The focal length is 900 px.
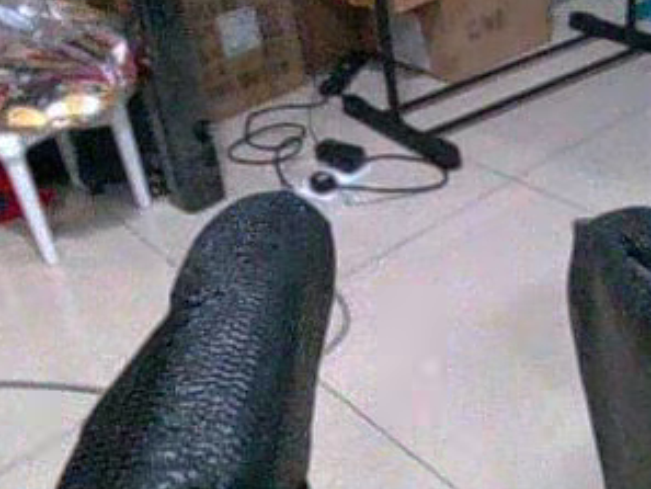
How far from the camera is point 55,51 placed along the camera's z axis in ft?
4.526

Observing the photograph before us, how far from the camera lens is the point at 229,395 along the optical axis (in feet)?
0.215

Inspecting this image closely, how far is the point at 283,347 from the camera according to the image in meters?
0.071

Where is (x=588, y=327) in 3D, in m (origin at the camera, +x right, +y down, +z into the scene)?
(0.027, 0.009, 0.091)

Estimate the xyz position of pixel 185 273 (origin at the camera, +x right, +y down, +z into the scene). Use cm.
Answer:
(-1.3, 0.3, 8.7)

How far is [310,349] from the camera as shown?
8.0cm

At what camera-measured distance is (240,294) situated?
0.076 meters

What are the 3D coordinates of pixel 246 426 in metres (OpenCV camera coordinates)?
(-0.005, 0.012, 0.063)

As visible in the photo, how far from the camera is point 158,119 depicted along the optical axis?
1529 millimetres

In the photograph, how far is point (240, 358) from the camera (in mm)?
68

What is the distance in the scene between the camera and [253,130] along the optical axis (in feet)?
6.019

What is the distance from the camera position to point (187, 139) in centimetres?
154.3
